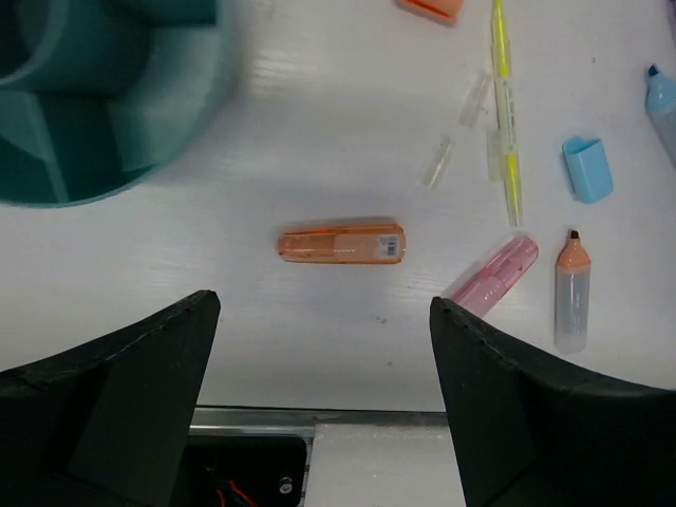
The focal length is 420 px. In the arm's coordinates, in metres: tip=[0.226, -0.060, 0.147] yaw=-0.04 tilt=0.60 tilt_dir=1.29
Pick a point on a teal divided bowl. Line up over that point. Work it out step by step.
Teal divided bowl: pixel (111, 83)
Where the gripper would land: (297, 223)
Gap right in the image ≈ -0.087 m
Gap up in the image ≈ 0.080 m
Image right, in the arm's axes = (cos(yaw), sin(yaw)) = (cos(-0.04), sin(-0.04)) = (0.999, -0.040)
Image up, in the arm's axes = (-sin(yaw), cos(yaw)) = (0.040, 0.999)
Move = gap right × image right + gap up × image up = -0.087 × (0.999, -0.040) + 0.080 × (0.040, 0.999) = (-0.084, 0.083) m
Target = tip + move = (0.226, -0.060) + (-0.084, 0.083) = (0.142, 0.023) m
Distance to move = √((-0.084)² + 0.083²) = 0.118 m
Lined up already (within 0.02 m)? 0.118 ≥ 0.02, so no
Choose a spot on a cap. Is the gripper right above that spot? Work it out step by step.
Cap: pixel (585, 155)
Where the gripper would land: (297, 223)
Gap right in the image ≈ 0.188 m
Gap up in the image ≈ 0.046 m
Image right, in the arm's axes = (cos(yaw), sin(yaw)) = (cos(-0.04), sin(-0.04)) = (0.999, -0.040)
Image up, in the arm's axes = (-sin(yaw), cos(yaw)) = (0.040, 0.999)
Move = gap right × image right + gap up × image up = 0.188 × (0.999, -0.040) + 0.046 × (0.040, 0.999) = (0.190, 0.038) m
Target = tip + move = (0.226, -0.060) + (0.190, 0.038) = (0.416, -0.022) m
Distance to move = √(0.190² + 0.038²) = 0.194 m
Lined up (within 0.02 m)? 0.194 ≥ 0.02, so no
